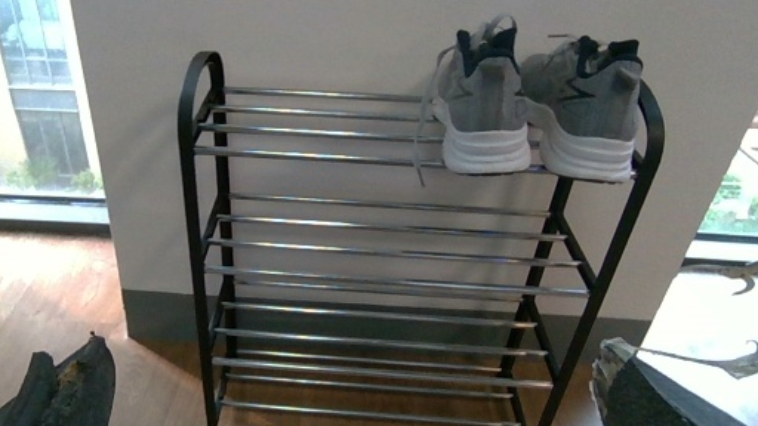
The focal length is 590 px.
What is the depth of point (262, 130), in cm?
73.6
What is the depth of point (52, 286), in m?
1.20
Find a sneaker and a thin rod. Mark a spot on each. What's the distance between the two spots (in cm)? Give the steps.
Sneaker: at (584, 85), depth ≈ 53.0 cm
Thin rod: at (228, 403), depth ≈ 91.5 cm
Offset in the image plane ≈ 53.8 cm
Depth offset = 91.5 - 53.0 = 38.5 cm
Distance = √(offset in the image plane² + depth offset²) = √(53.8² + 38.5²) = 66.2 cm
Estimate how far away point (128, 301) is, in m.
1.00
